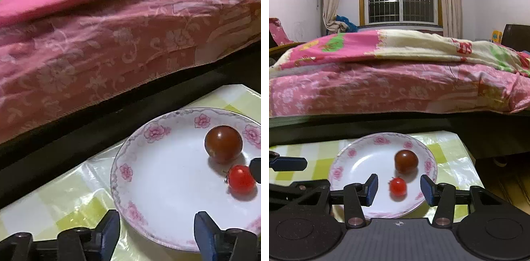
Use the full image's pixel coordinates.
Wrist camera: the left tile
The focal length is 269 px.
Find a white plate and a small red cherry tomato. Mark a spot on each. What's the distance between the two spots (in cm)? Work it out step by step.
White plate: pixel (154, 178), depth ~ 29.5 cm
Small red cherry tomato: pixel (242, 180), depth ~ 25.4 cm
Offset in the image plane ~ 8.6 cm
Depth offset = 29.5 - 25.4 = 4.1 cm
Total distance = sqrt(offset in the image plane**2 + depth offset**2) = sqrt(8.6**2 + 4.1**2) = 9.5 cm
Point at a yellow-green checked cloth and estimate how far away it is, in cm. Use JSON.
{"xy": [67, 203], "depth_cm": 28.9}
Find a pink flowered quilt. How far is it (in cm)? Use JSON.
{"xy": [82, 55], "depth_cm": 27.9}
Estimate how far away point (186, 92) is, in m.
0.370
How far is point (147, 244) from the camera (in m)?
0.251
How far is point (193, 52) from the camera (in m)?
0.349
